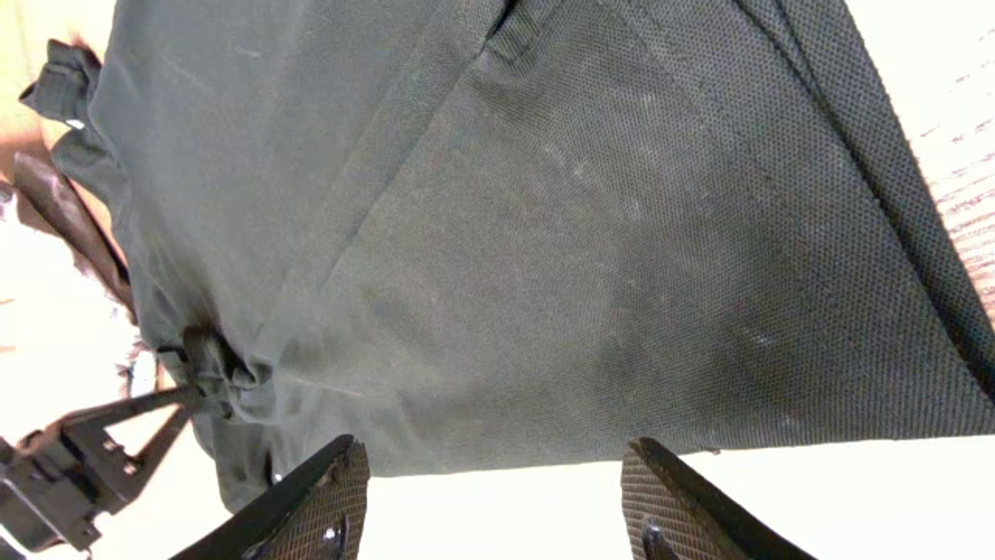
Query: Is the robot's tool lined up with the black cloth at pixel (526, 231), allowing 2 in of error?
Result: Yes
Query: Along the approach axis only, how far from the fingertips to the black cloth at pixel (526, 231)? Round it. Tell me briefly.
Result: The black cloth at pixel (526, 231) is 3 in ahead.
